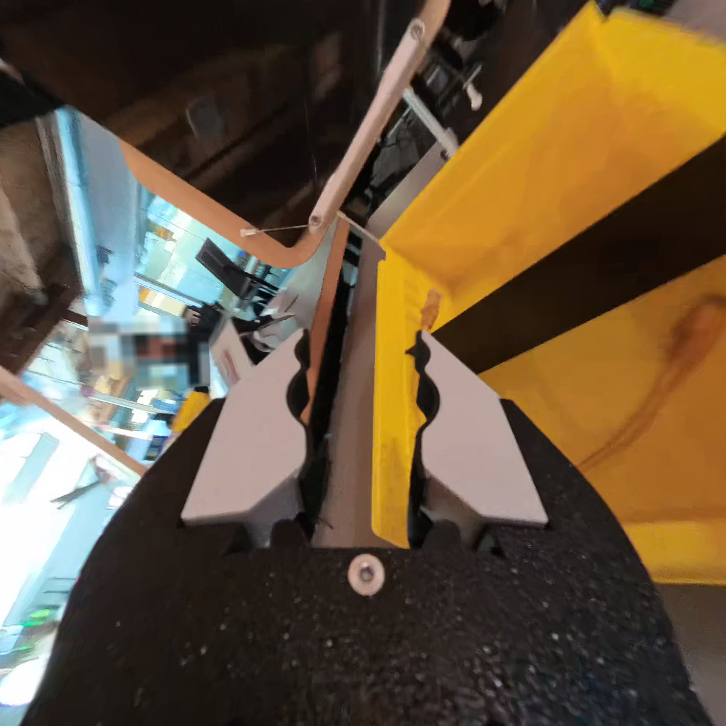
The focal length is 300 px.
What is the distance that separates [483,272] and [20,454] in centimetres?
654.1

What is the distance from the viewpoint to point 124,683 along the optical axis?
0.039 m

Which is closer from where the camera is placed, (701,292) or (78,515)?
(701,292)

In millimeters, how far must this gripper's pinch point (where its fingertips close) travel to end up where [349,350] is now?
389

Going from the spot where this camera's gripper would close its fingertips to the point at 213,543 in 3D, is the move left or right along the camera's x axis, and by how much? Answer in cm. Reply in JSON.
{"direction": "left", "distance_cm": 2.8}

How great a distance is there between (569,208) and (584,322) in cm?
11.8

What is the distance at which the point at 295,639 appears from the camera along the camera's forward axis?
4.3cm

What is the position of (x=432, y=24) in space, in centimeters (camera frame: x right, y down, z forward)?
(6.6, -32.2, 28.9)

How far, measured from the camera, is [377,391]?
8.84 inches

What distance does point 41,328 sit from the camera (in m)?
4.682

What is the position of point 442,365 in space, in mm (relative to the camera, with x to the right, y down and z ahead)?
(28, 1, 106)

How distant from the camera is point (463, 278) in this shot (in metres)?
0.348

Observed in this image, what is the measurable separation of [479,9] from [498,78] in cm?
212.8

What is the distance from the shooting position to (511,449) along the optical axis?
75 millimetres

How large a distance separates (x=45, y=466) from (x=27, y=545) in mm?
1010

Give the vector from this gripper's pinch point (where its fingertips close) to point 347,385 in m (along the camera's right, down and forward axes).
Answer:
(-0.026, 0.053, 0.346)

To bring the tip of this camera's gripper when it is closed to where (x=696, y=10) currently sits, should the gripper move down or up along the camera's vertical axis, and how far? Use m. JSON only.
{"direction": "up", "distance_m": 0.264}

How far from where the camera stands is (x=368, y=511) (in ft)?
1.106

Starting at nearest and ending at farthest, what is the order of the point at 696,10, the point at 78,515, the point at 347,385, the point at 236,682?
1. the point at 236,682
2. the point at 696,10
3. the point at 347,385
4. the point at 78,515

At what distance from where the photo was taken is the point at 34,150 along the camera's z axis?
12.307 feet

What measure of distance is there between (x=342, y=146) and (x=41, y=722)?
392 millimetres

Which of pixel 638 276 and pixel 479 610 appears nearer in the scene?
pixel 479 610

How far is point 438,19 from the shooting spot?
0.289m

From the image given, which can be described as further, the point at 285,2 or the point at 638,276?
the point at 285,2

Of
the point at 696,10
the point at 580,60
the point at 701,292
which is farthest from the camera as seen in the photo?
the point at 696,10

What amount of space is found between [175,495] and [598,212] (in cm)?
32.5

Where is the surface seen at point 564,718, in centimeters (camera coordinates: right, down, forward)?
(2.4, 4.3, 3.7)
